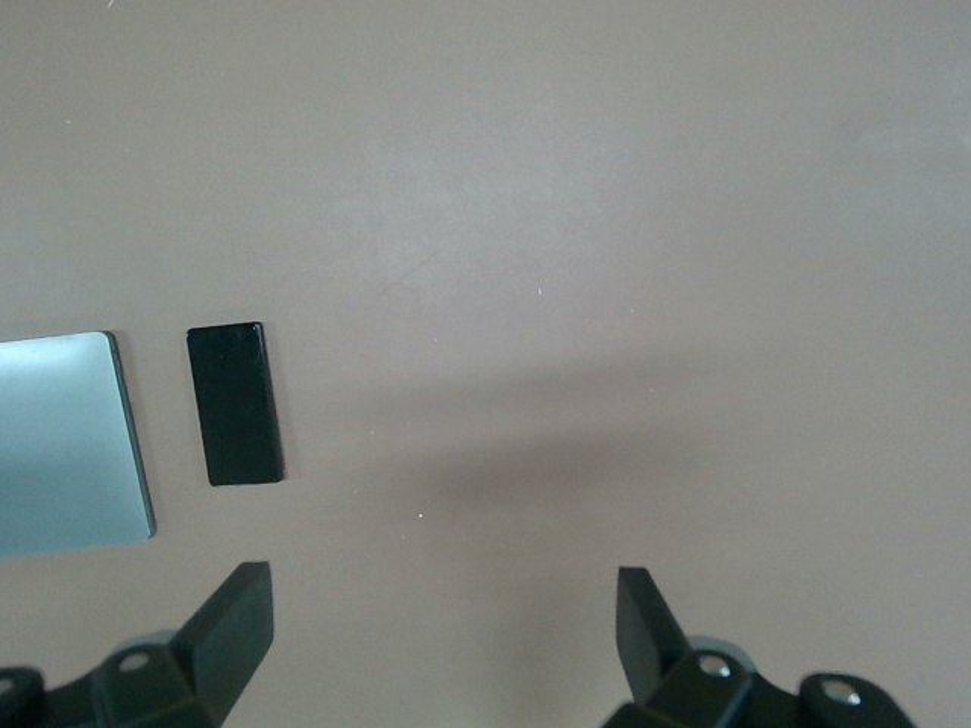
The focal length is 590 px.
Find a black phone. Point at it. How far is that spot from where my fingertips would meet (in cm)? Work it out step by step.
Where the fingertips would meet: at (450, 580), depth ~ 16.4 cm
Black phone: at (228, 355), depth ~ 55.8 cm
Ahead = object depth - fingertip depth = 55.8 - 16.4 = 39.4 cm
Right of the fingertips ~ -23.8 cm
Down from the fingertips ~ -7.0 cm
Total distance = sqrt(ahead**2 + right**2 + down**2) = sqrt(39.4**2 + (-23.8)**2 + (-7.0)**2) = 46.6 cm
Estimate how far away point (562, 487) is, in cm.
58.3
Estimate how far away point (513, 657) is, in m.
0.608
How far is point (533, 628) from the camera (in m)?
0.604
